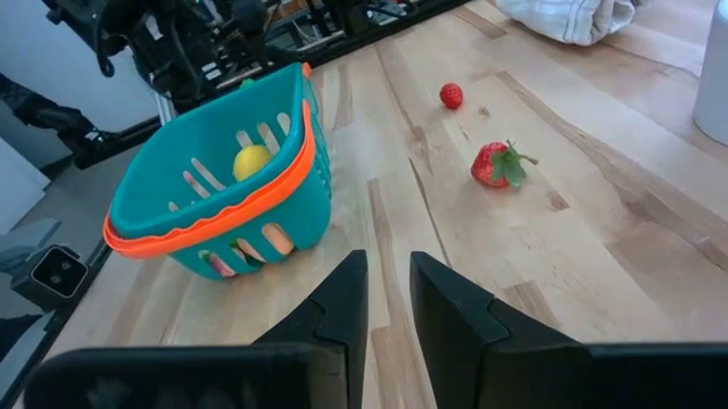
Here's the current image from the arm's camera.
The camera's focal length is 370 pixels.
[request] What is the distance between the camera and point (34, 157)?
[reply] Depth: 363.0 centimetres.
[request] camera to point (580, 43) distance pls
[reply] I'd say 37.1 centimetres.
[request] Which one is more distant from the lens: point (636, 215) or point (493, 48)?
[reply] Point (493, 48) is more distant.
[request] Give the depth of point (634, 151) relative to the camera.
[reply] About 25.9 centimetres from the camera.
